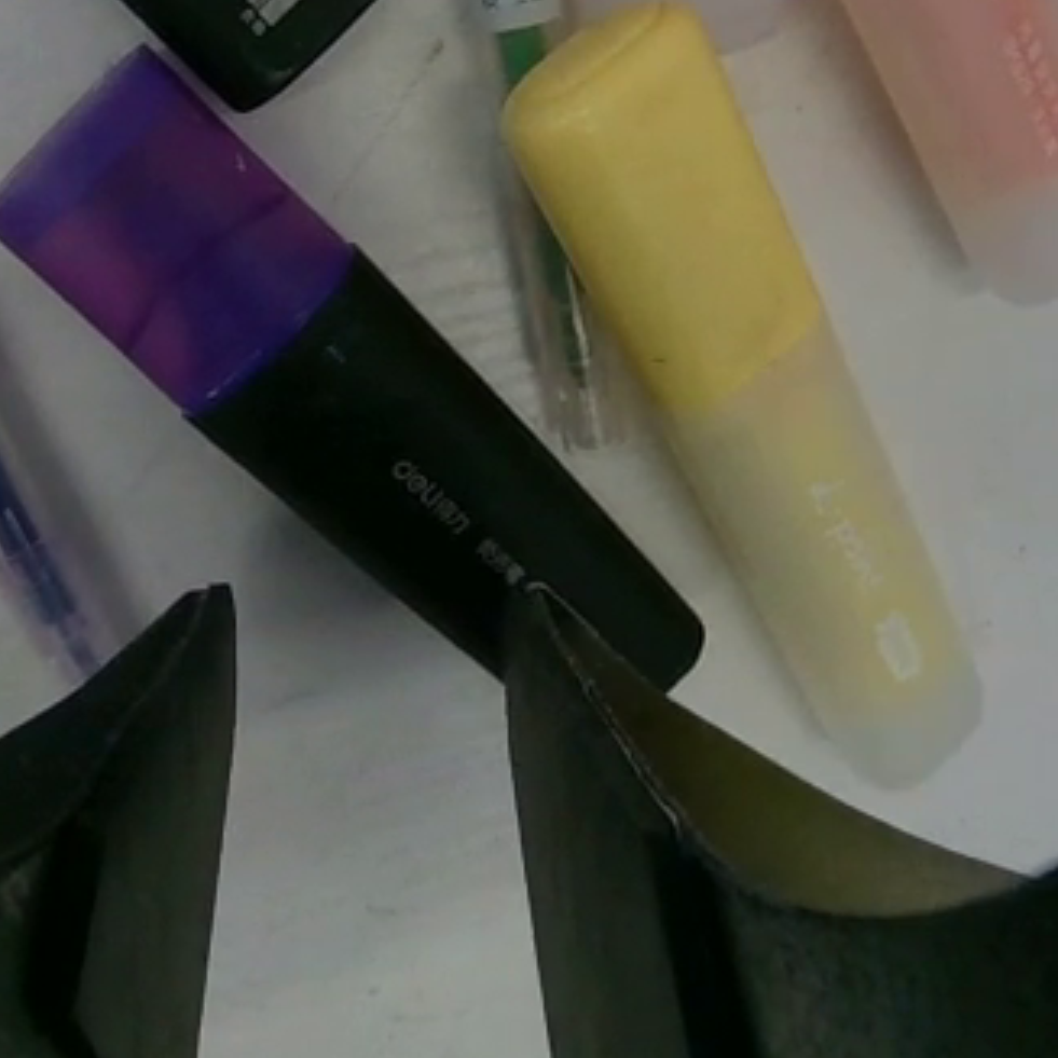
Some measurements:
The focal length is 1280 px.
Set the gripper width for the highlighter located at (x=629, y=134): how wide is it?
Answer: Roughly 2.2 cm
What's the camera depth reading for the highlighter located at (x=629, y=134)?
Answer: Roughly 13.1 cm
